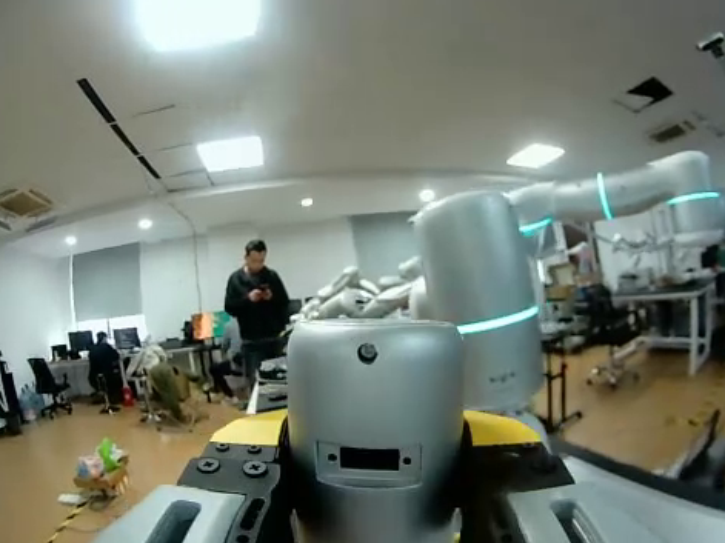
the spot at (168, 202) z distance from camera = 333 cm.
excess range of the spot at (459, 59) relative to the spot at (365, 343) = 179 cm.
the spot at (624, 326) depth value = 233 cm.
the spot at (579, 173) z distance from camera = 425 cm.
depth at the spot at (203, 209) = 383 cm.
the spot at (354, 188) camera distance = 417 cm.
